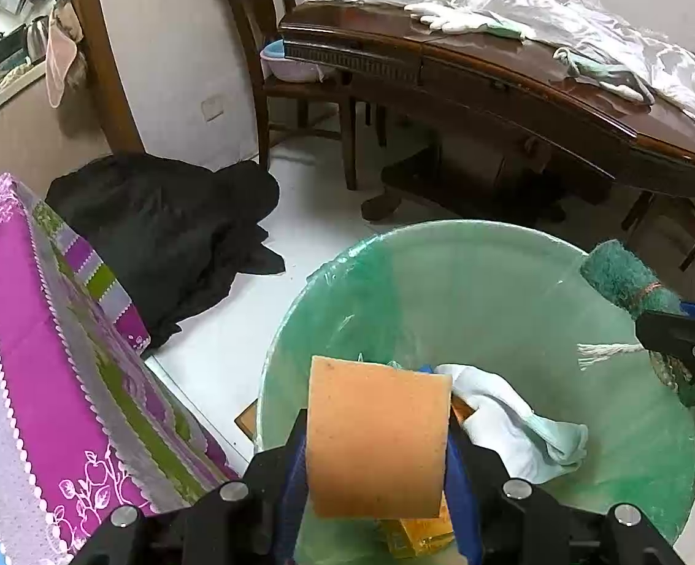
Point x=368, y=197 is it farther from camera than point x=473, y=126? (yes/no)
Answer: yes
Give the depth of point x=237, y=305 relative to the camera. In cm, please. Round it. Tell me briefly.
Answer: Point x=237, y=305 lies at roughly 112 centimeters from the camera.
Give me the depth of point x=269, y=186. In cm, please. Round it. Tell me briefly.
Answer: From the lens, point x=269, y=186 is about 143 centimeters away.
